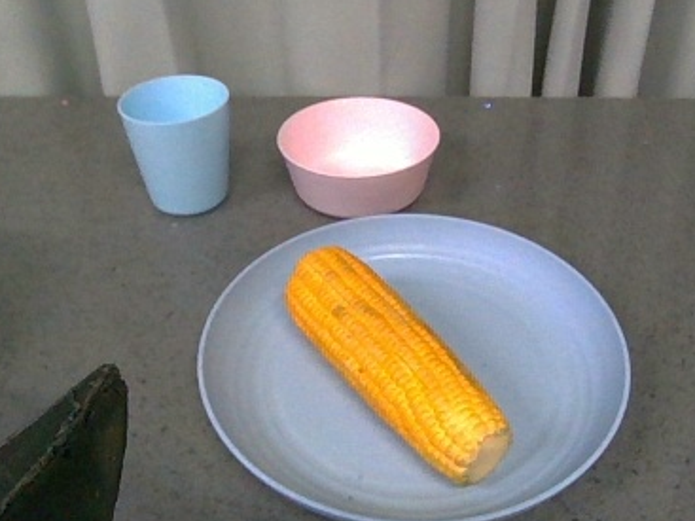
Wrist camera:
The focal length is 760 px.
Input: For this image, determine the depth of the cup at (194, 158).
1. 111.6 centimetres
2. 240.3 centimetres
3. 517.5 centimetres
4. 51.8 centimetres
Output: 4
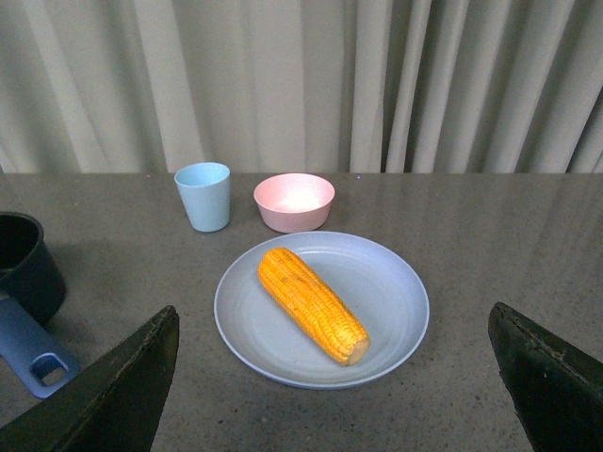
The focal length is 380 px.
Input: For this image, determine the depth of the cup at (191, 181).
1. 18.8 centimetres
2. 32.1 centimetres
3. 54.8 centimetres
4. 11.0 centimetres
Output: 3
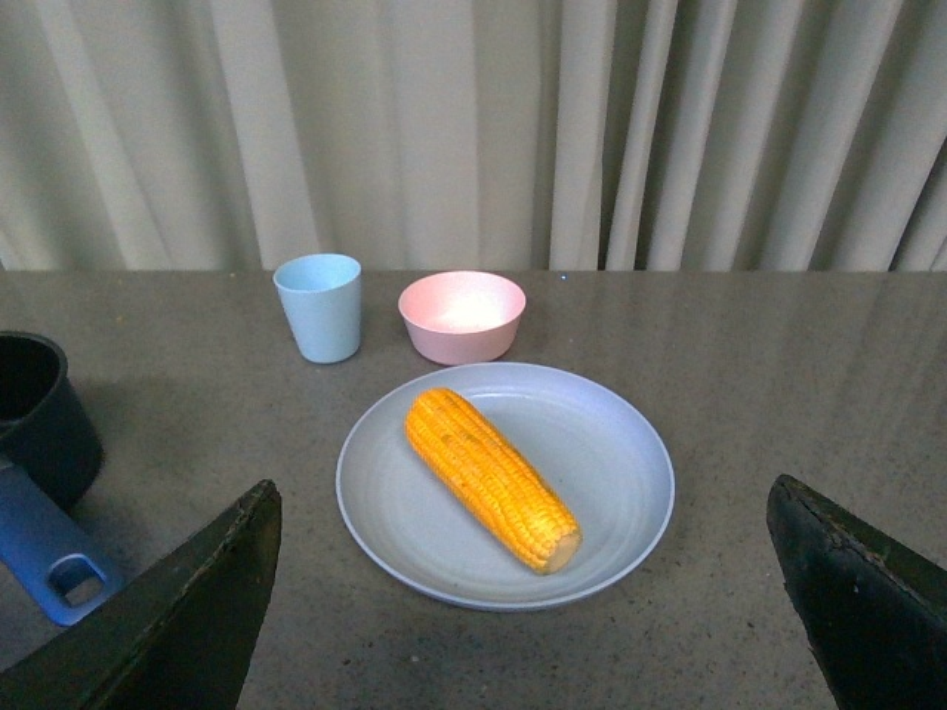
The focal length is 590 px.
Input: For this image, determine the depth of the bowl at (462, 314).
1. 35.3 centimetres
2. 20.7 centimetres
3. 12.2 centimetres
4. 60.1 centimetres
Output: 4
